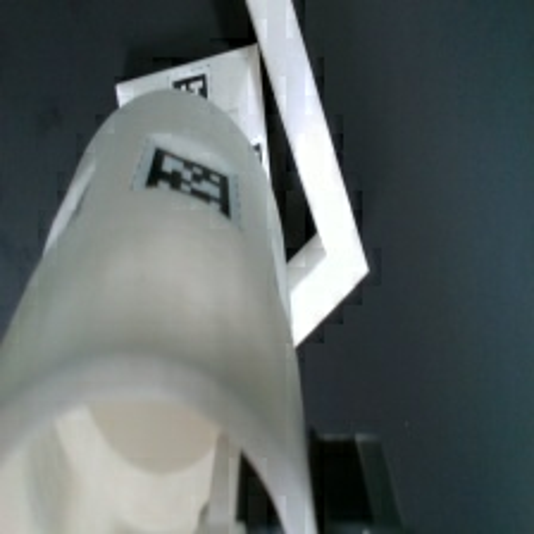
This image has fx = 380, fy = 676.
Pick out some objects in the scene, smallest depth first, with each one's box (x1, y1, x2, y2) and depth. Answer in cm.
white box: [117, 45, 269, 176], 22.4 cm
white plastic frame: [246, 0, 370, 346], 23.2 cm

